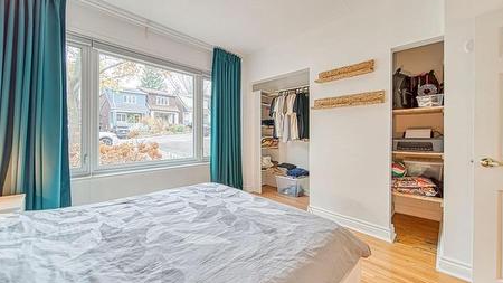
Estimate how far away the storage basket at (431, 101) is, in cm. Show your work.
Endpoints: (417, 102), (443, 99)
Real span ≈ 24.6 cm
Span in the image = √((443 − 417)² + (102 − 99)²) = 26 px
Focal length ≈ 220 px
Depth = focal length × real span ÷ span in the image = 220 × 24.6 ÷ 26 = 208.2 cm
